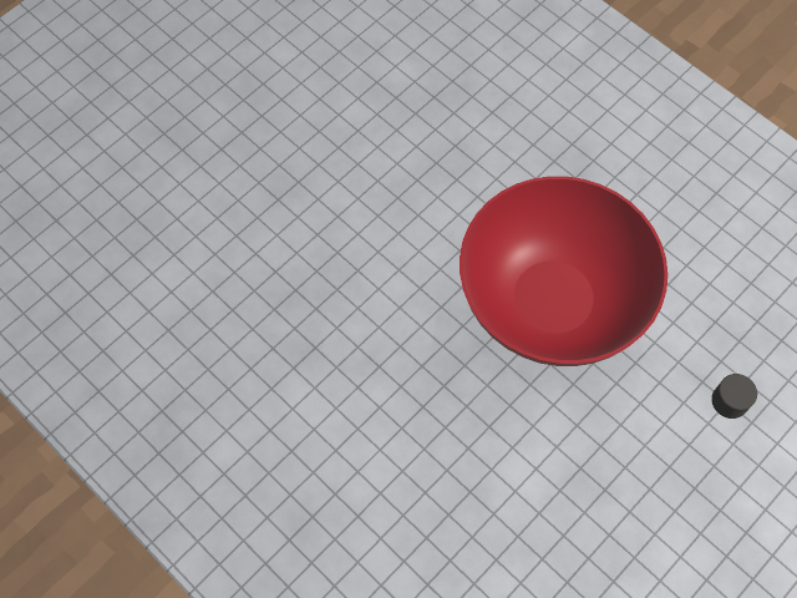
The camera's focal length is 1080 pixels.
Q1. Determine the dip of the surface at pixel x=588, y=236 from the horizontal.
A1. 47°.

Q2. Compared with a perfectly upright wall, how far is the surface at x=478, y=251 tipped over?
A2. 28°.

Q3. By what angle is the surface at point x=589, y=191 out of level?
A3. 76°.

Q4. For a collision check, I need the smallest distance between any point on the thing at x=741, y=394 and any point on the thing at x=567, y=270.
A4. 8.1 cm.

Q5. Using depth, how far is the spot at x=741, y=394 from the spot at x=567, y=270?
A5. 19.0 cm.

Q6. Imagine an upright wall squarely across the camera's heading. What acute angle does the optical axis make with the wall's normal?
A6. 66°.

